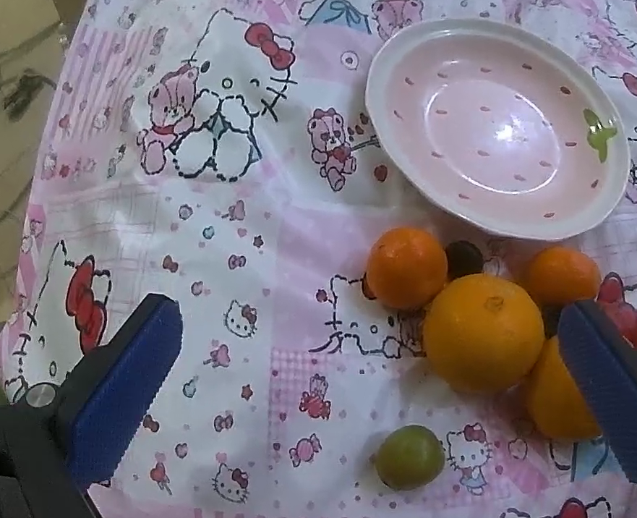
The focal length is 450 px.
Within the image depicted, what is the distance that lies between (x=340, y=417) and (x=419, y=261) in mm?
87

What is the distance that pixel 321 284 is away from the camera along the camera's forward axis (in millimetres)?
236

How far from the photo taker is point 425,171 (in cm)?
26.6

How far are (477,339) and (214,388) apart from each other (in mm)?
125

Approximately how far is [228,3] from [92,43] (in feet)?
0.41

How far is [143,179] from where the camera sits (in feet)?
0.80

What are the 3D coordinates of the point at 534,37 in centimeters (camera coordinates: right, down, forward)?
(17.6, -17.7, 30.0)

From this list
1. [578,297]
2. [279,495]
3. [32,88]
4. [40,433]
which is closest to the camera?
[40,433]

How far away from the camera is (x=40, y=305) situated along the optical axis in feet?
0.83

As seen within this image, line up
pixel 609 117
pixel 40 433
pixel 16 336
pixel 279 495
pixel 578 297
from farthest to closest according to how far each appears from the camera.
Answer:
pixel 609 117 → pixel 16 336 → pixel 578 297 → pixel 279 495 → pixel 40 433

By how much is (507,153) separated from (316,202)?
0.468ft

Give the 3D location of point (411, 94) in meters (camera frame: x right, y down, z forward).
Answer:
(0.066, -0.116, 0.297)

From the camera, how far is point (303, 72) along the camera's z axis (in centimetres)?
28.1

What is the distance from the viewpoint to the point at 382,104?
0.893 ft

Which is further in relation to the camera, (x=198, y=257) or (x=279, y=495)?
(x=198, y=257)

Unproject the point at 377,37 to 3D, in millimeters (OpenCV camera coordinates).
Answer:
(43, -169, 309)

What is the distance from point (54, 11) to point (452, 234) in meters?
1.32

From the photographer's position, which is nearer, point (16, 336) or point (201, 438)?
point (201, 438)

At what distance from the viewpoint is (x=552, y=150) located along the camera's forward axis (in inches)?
11.33

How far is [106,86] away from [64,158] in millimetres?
66

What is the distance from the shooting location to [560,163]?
0.28 m

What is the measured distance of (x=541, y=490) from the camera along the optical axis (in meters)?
0.19

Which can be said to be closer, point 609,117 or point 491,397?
point 491,397
